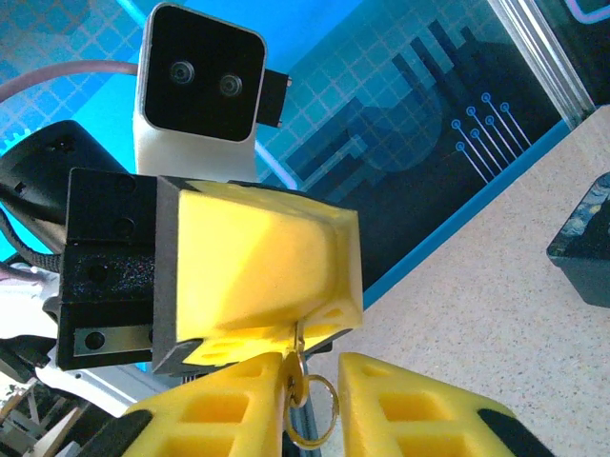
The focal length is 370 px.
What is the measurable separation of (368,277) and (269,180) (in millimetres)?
279

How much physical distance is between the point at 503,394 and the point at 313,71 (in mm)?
563

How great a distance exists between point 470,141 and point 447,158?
55mm

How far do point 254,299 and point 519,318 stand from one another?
1.478 ft

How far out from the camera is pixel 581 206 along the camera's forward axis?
0.389 meters

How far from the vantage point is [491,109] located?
706 mm

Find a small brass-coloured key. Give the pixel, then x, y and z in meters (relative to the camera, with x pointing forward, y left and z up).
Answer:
[296, 379], at (0.085, 0.002, -0.034)

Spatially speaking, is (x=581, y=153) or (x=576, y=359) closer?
(x=576, y=359)

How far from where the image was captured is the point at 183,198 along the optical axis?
0.082m

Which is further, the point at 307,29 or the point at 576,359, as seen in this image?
the point at 307,29

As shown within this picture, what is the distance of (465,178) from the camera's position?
2.411ft

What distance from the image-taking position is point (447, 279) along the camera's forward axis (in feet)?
1.923

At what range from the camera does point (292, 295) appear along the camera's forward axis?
74 millimetres

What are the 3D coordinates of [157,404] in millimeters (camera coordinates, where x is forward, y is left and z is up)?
(67, 27, -31)

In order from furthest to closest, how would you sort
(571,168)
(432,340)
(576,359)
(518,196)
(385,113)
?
(385,113), (518,196), (571,168), (432,340), (576,359)

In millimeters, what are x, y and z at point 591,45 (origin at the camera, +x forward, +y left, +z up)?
(628, -484, 318)

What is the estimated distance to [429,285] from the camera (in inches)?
23.92

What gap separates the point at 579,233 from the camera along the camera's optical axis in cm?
36.4

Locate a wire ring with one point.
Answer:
[332,388]
